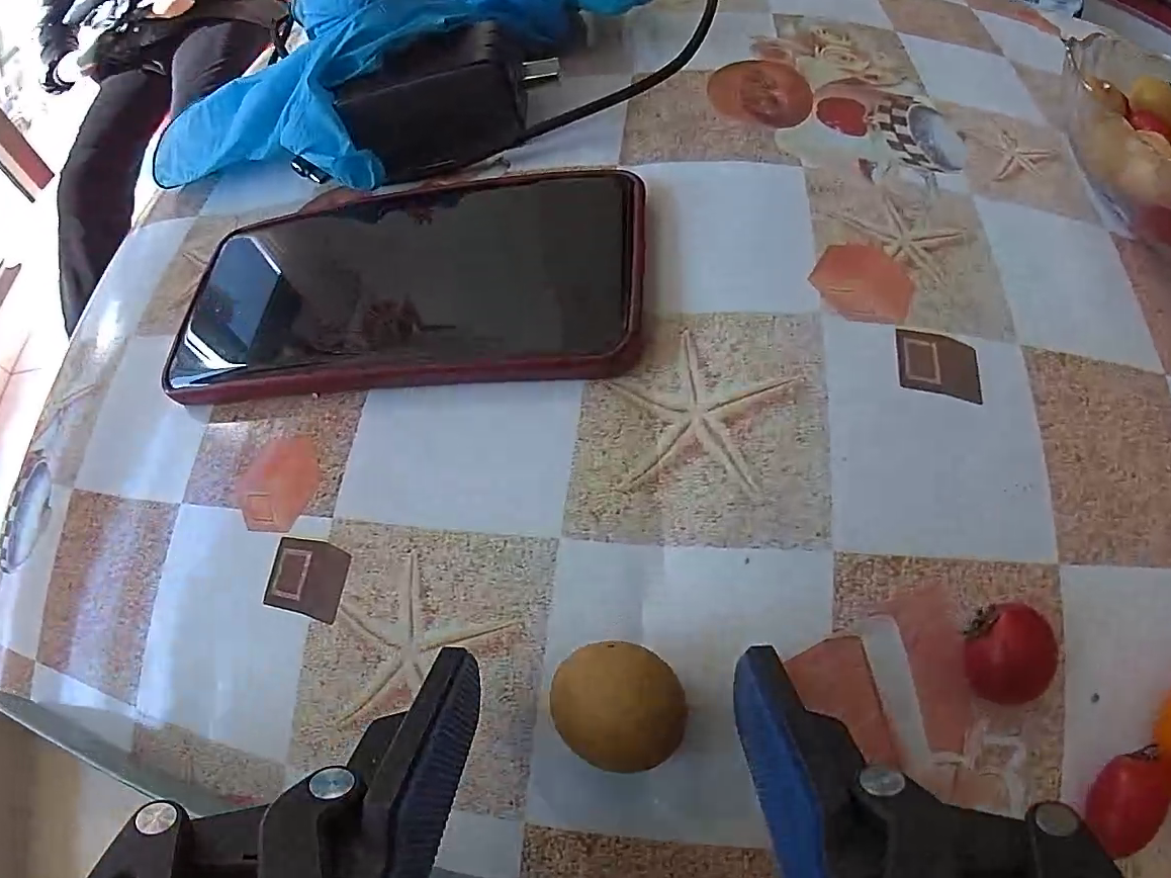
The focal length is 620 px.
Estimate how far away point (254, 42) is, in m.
0.686
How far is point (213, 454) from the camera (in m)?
0.165
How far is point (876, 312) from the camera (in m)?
0.153
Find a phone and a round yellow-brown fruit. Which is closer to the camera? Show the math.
Phone: pixel (505, 279), depth ≈ 16.3 cm
Round yellow-brown fruit: pixel (617, 699), depth ≈ 10.8 cm
Compare the depths: 10.8 < 16.3
Closer to the camera: round yellow-brown fruit
